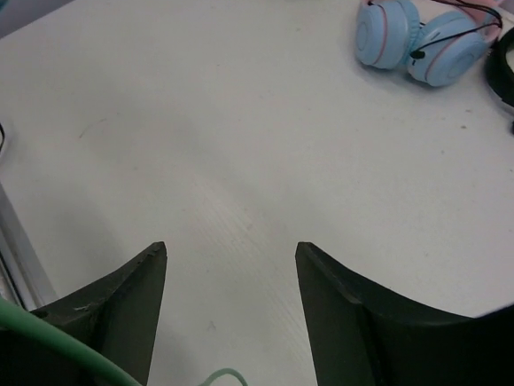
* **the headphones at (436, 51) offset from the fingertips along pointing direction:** 294 millimeters
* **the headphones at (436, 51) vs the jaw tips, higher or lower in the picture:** Higher
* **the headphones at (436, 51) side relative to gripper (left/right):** Right
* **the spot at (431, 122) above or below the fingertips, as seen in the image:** Above
